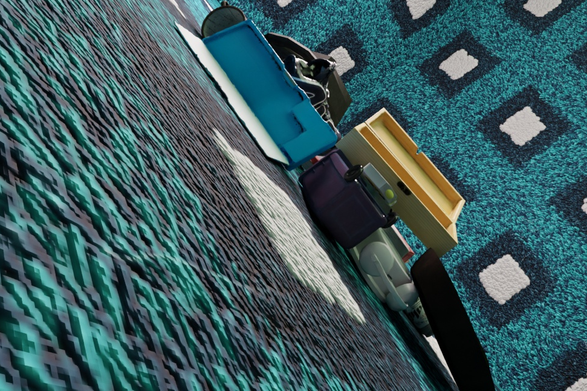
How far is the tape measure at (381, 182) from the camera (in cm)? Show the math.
Opposite edges: (364, 165), (396, 203)
Actual size: about 7.2 cm
Size in the image = sqrt((396 - 364)^2 + (203 - 165)^2) = 50 px
Focal length: about 550 px
Distance from the camera = focal length * actual size / size in the image = 550 * 7.2 / 50 = 79.2 cm
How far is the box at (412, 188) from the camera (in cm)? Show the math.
Opposite edges: (355, 126), (457, 243)
Actual size: about 27.7 cm
Size in the image = sqrt((457 - 355)^2 + (243 - 126)^2) = 155 px
Distance from the camera = focal length * actual size / size in the image = 550 * 27.7 / 155 = 98.3 cm
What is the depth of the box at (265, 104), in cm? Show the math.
Opposite edges: (183, 26), (289, 169)
Actual size: about 26.1 cm
Size in the image = sqrt((289 - 183)^2 + (169 - 26)^2) = 178 px
Distance from the camera = focal length * actual size / size in the image = 550 * 26.1 / 178 = 80.6 cm
